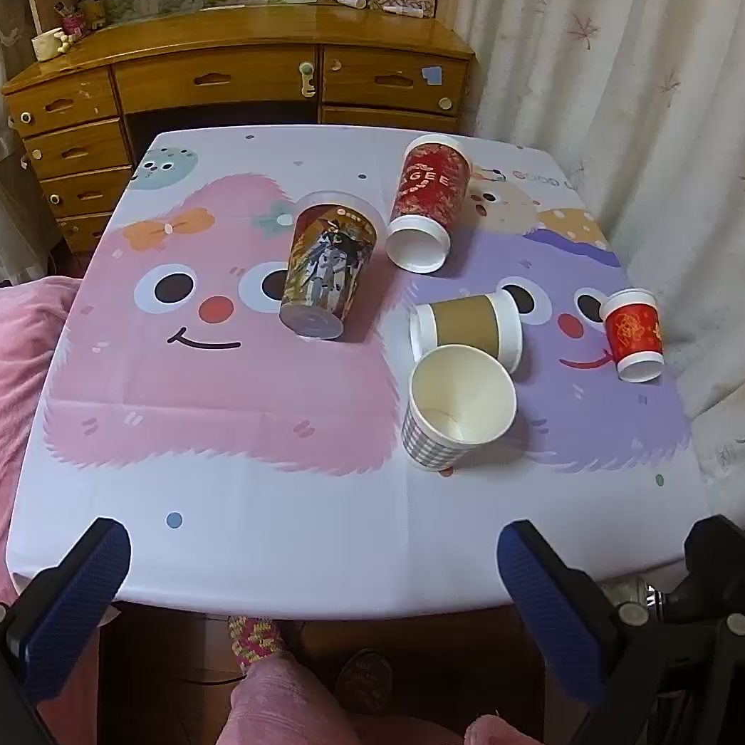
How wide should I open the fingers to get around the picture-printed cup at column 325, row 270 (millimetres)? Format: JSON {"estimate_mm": 62}
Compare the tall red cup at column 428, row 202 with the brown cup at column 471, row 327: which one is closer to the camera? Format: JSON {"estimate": "brown cup"}
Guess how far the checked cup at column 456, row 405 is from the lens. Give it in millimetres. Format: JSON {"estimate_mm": 329}
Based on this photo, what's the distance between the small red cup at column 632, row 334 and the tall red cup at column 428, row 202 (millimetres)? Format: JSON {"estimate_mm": 247}
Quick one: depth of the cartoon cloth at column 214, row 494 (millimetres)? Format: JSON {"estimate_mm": 325}
